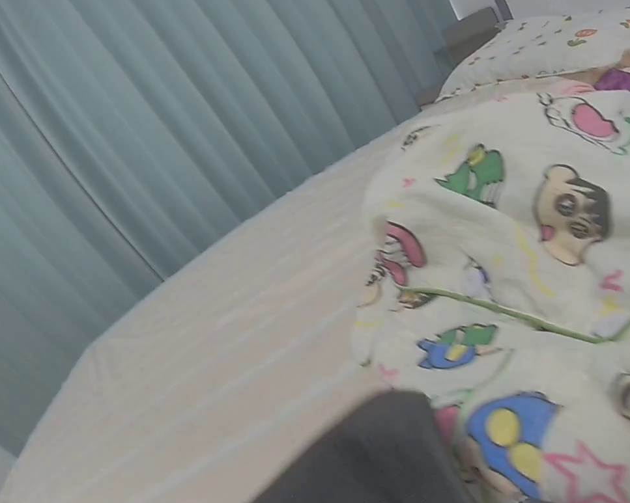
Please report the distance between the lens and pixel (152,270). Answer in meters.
approximately 1.412 m
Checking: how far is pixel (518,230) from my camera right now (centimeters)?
approximately 14.2 cm
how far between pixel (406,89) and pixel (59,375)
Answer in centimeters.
approximately 213.8 cm
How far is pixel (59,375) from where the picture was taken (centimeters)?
approximately 143.3 cm
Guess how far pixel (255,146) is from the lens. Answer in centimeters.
approximately 137.5 cm
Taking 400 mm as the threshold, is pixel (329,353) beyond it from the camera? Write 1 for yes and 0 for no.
0
